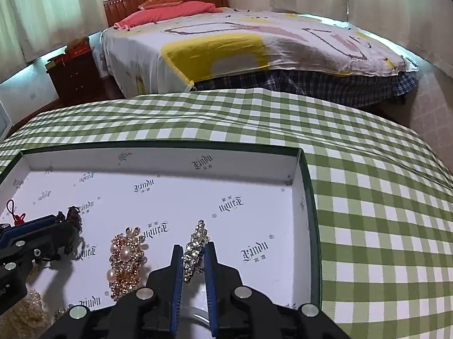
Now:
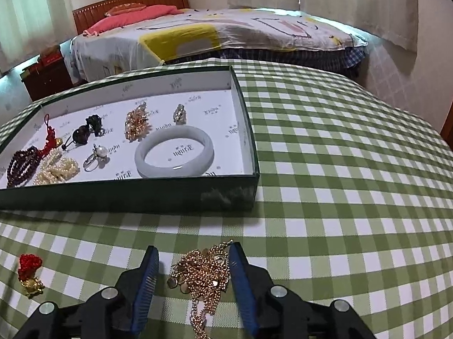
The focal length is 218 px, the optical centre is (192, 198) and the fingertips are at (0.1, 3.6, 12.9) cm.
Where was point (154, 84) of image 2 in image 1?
[166, 159]
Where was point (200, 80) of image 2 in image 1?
[243, 163]
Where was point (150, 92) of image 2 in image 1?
[160, 167]
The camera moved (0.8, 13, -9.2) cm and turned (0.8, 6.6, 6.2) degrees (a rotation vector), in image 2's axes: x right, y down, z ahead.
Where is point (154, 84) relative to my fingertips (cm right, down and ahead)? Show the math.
Match in image 1: (166, 159)
Lens distortion: too large to triangulate
Depth by eye: about 27.0 cm
Right of the camera: about -5.3 cm
Down from the camera: about -15.8 cm
Offset = (right, down, depth) - fingertips = (-5.3, -15.8, 27.0) - (0.1, 3.6, 12.9) = (-5.4, -19.4, 14.1) cm
Would the fingertips close on that exact spot? no
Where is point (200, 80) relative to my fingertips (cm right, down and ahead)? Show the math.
Match in image 1: (243, 163)
Lens distortion: too large to triangulate
Depth by eye: about 26.1 cm
Right of the camera: about 1.1 cm
Down from the camera: about -15.8 cm
Offset = (right, down, depth) - fingertips = (1.1, -15.8, 26.1) - (0.1, 3.6, 12.9) = (1.0, -19.4, 13.2) cm
Would the fingertips close on that exact spot? no
